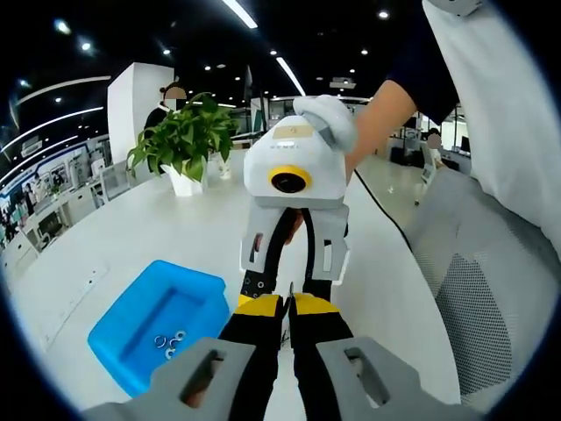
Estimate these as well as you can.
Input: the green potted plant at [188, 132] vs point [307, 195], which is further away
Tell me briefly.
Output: The green potted plant at [188, 132], I'd say.
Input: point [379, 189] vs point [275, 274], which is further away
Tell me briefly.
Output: Point [379, 189], I'd say.
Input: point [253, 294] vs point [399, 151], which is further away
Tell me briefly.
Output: Point [399, 151], I'd say.
